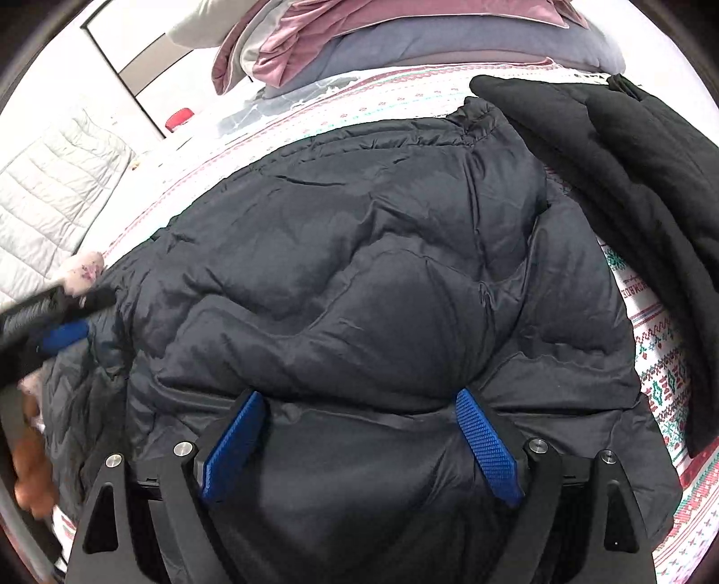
[request] Taking depth into account, what's the distance between point (150, 396) and point (577, 416)?
(A) 9.3 cm
(B) 21.7 cm
(C) 33.2 cm
(D) 14.2 cm
[reply] B
[request] the depth at point (577, 416)?
(A) 5.1 cm
(B) 8.6 cm
(C) 3.0 cm
(D) 1.8 cm
[reply] B
[request] I'm trying to tell which is farther from the camera, point (337, 366) or point (369, 166).
(A) point (337, 366)
(B) point (369, 166)
[reply] B
